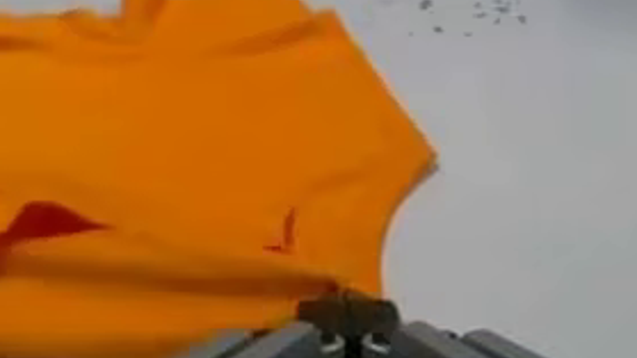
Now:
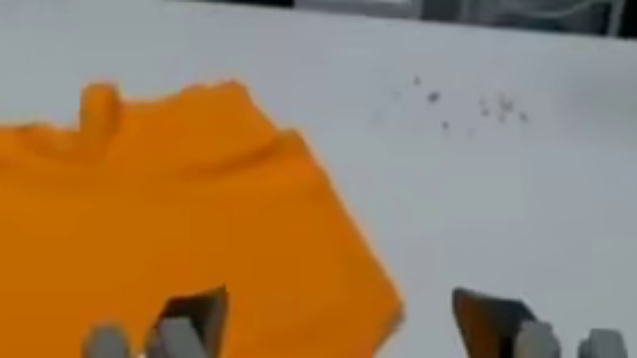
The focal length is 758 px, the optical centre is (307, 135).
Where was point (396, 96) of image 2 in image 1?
[391, 5]
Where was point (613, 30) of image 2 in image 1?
out of view
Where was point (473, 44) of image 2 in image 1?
out of view
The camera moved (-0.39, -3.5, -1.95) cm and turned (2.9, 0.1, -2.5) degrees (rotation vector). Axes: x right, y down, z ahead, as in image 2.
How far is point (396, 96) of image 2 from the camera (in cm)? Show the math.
Match in image 1: (391, 5)
Lens distortion: small
Corrected for the turn = (391, 5) rotated by (-2.9, -0.1, 2.5) degrees = (394, 48)
Parallax in y = 48 - 96 = -48 px
Pixels from centre = 48 - 135 = -87 px
Depth = (focal length * move down - pixels from centre * move ahead) / parallax = (758 * (-3.5) - (-87) * (-1.95)) / (-48) = (-2653 - 169.65) / (-48) = -2822.65 / (-48) = 58.8 cm
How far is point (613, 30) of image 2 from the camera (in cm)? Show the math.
Match in image 1: out of view, so can't triangulate
Estimated depth: about 164.6 cm
